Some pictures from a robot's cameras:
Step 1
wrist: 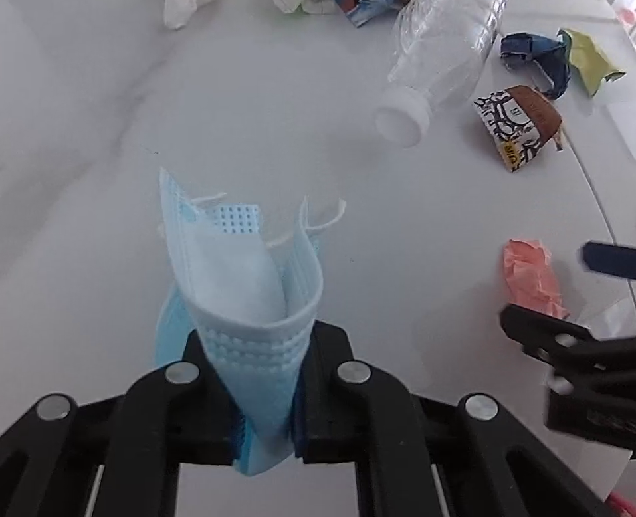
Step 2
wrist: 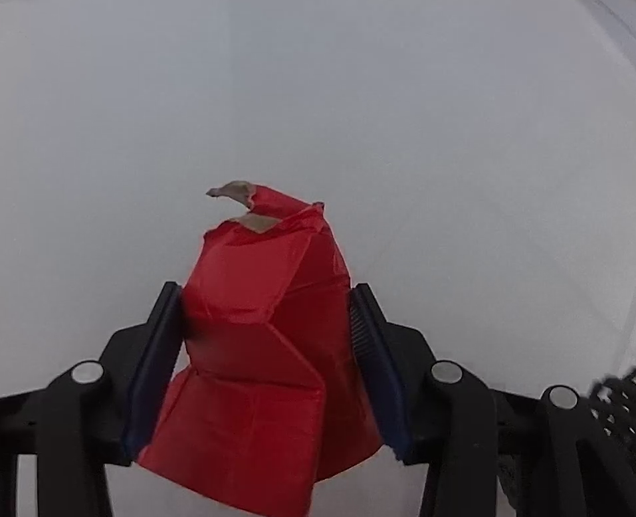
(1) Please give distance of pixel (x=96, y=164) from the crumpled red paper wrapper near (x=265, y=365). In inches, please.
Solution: ~6.3 inches
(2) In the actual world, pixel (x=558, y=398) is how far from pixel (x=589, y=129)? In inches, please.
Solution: ~10.7 inches
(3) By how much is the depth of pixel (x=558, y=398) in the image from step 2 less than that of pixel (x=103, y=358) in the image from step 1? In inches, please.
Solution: 4.6 inches
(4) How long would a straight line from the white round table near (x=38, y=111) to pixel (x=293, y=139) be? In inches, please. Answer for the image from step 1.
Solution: ~7.4 inches
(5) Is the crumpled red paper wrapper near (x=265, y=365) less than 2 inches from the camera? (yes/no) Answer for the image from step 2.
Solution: No
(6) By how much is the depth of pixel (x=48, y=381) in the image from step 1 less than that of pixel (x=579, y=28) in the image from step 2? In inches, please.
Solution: 4.8 inches
